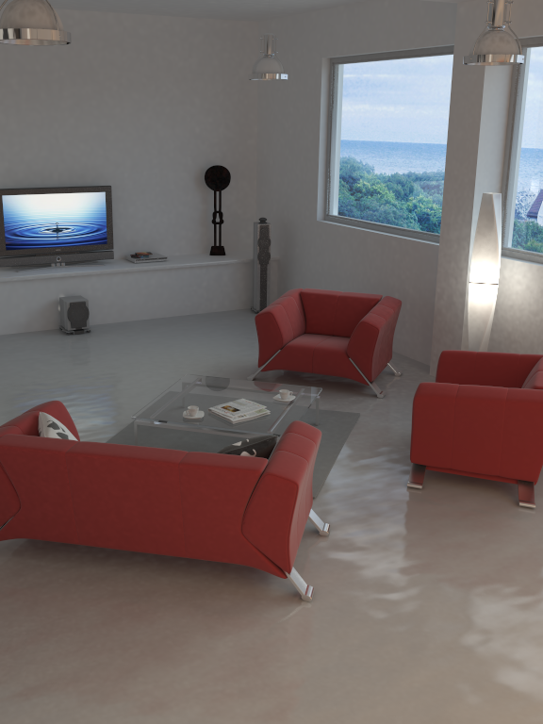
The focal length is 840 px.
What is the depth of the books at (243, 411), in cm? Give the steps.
Endpoints: (209, 408), (269, 413)
Physical span ≈ 44.1 cm
Span in pixels = √((269 − 209)² + (413 − 408)²) = 60 px
Depth = focal length × physical span ÷ span in pixels = 840 × 44.1 ÷ 60 = 617.4 cm
